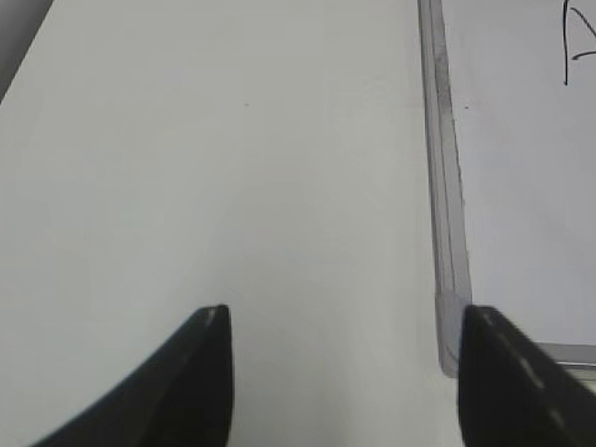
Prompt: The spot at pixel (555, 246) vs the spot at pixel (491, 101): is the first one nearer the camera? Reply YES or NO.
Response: YES

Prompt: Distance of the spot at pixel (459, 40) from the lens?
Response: roughly 0.492 m

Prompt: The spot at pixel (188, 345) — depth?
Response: roughly 0.102 m

